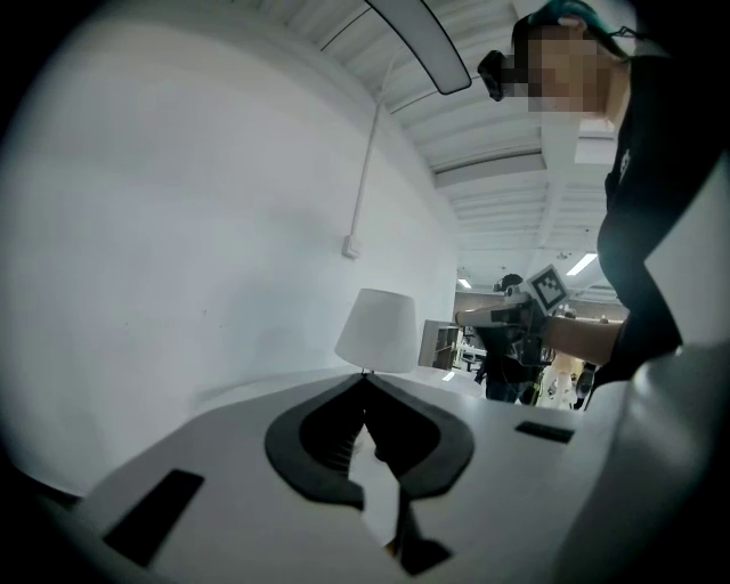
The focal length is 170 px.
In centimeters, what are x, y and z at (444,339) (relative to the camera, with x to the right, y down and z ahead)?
(80.8, 47.2, 157.8)

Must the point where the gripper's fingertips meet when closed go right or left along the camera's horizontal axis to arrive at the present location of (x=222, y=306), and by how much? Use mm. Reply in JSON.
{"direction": "left", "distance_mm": 437}

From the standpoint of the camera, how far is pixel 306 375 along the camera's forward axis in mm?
635

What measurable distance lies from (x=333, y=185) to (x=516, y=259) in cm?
406.5

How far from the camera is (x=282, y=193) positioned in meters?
0.55

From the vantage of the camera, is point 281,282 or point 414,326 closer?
point 414,326

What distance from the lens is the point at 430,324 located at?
1441 mm

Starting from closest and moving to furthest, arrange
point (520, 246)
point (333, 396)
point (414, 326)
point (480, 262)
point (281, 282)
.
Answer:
point (333, 396) < point (414, 326) < point (281, 282) < point (520, 246) < point (480, 262)

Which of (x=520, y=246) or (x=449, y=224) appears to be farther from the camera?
(x=520, y=246)

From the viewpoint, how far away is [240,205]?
17.74 inches

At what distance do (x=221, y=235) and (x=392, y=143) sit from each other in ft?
4.16

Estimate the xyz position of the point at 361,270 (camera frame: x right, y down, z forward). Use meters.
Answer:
(-0.008, -0.106, 0.860)

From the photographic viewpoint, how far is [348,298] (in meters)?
0.81

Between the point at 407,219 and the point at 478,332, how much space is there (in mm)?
1094

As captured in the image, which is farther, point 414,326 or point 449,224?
point 449,224

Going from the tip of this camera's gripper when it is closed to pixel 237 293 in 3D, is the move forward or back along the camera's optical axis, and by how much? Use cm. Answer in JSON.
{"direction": "forward", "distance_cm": 36.7}

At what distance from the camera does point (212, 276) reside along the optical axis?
1.370 ft

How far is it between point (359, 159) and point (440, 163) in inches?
46.77

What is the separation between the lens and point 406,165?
114.8 centimetres

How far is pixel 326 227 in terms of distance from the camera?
2.292 ft

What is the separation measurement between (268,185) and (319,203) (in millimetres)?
219

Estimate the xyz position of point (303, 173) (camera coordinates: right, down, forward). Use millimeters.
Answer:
(-236, -477, 595)

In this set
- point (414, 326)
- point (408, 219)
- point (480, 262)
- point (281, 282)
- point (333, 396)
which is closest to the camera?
point (333, 396)

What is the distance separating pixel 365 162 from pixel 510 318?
100.6 cm

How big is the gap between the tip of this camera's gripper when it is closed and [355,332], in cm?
25.7

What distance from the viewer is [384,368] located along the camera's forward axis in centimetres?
32.1

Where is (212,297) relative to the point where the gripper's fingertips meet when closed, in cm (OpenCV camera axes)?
(-45.8, -3.7, 31.1)
